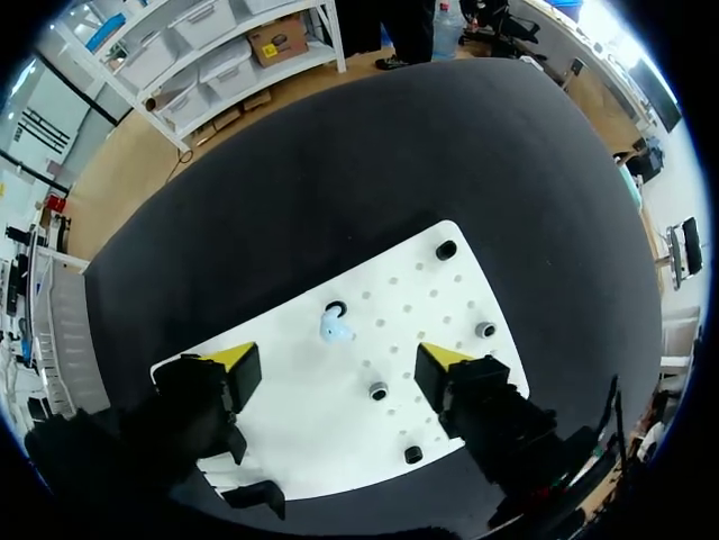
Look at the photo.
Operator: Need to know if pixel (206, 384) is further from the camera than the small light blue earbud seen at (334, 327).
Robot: nope
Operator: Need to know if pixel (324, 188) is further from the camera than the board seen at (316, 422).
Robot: yep
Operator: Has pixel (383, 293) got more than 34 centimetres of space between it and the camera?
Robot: nope
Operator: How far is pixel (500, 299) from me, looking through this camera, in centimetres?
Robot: Its depth is about 14.1 centimetres.
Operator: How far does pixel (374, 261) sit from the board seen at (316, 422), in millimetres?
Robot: Best guess: 117 millimetres.
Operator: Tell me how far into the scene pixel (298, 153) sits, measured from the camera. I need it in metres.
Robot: About 0.184 metres.
